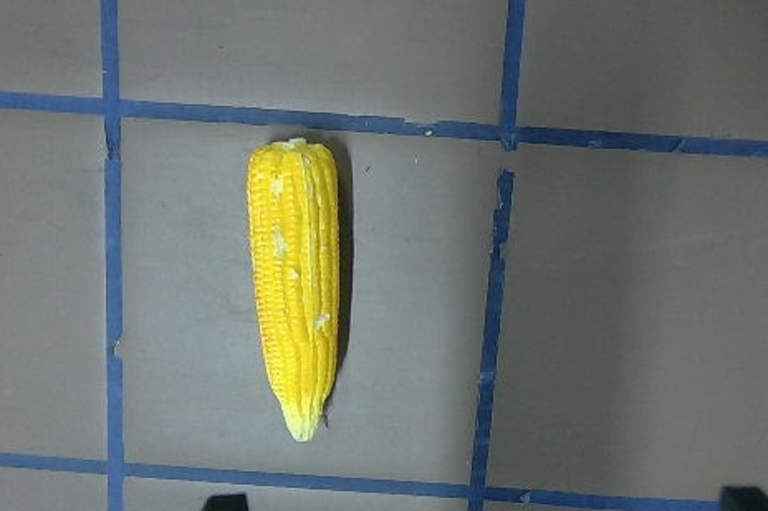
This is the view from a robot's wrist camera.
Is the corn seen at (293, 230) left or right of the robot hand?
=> left
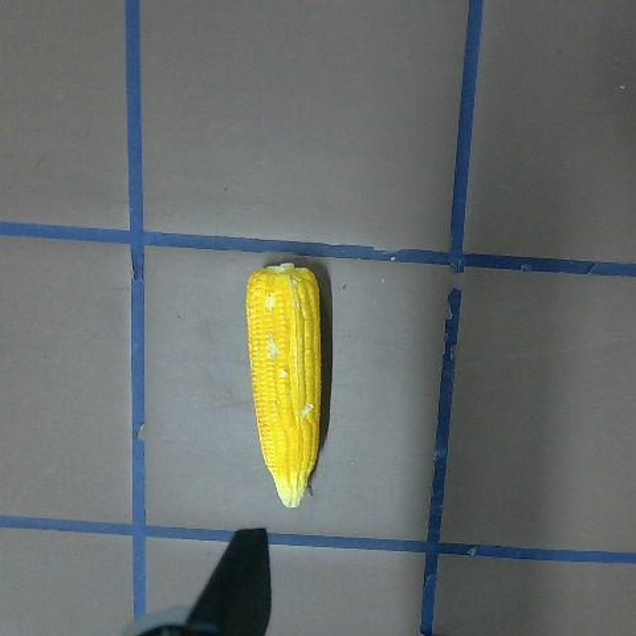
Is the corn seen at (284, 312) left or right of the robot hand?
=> left
